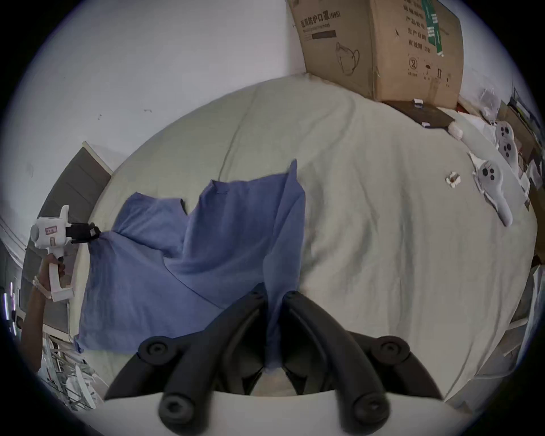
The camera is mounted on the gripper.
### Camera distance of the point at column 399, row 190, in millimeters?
The camera is 166 mm from the point at column 399, row 190.

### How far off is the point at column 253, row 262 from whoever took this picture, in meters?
It's 0.168 m away.

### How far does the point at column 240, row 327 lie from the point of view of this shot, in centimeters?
Its depth is about 6.2 cm.

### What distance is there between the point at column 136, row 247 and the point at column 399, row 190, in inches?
~17.1 in

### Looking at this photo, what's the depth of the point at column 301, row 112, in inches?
I'd estimate 12.8 in.

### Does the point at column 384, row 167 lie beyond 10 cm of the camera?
yes

